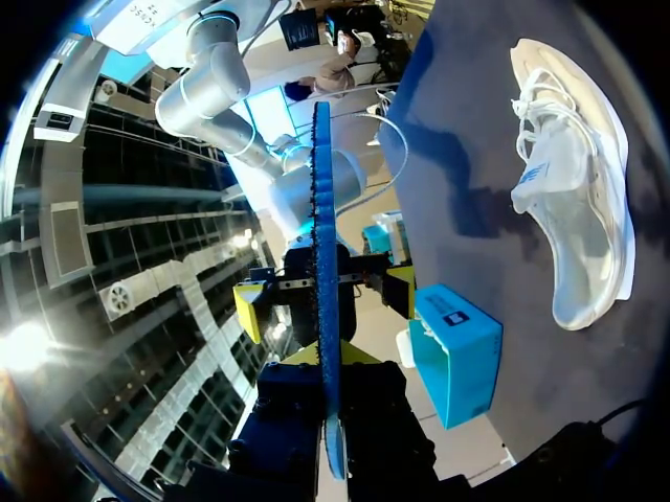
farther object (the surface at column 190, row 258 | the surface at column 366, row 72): the surface at column 190, row 258
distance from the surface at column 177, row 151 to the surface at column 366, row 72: 4.81 meters
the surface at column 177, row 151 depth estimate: 3.90 meters
